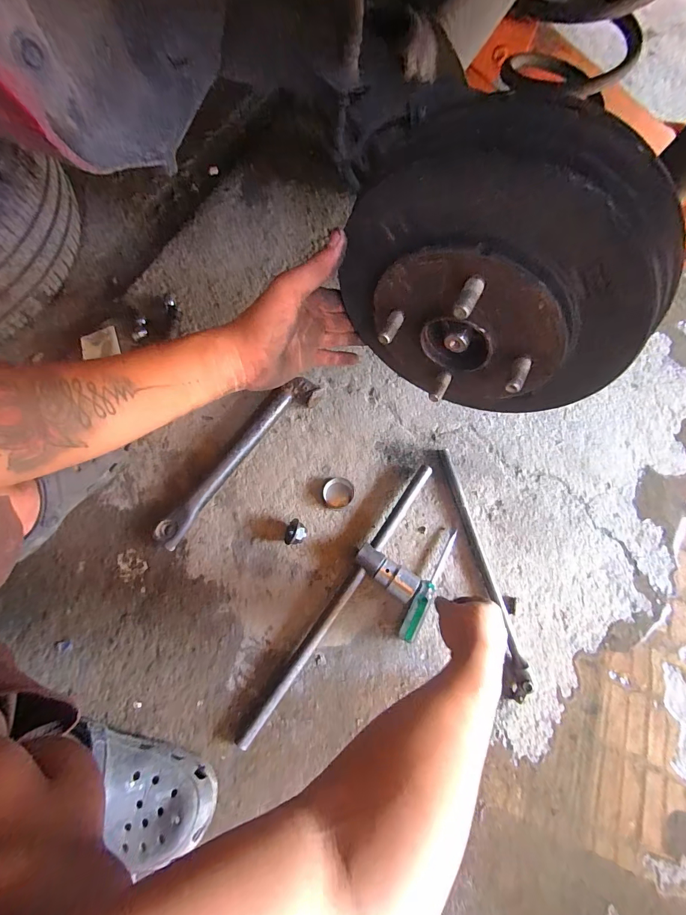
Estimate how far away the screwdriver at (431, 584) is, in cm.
55.5
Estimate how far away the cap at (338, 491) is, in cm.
59.8
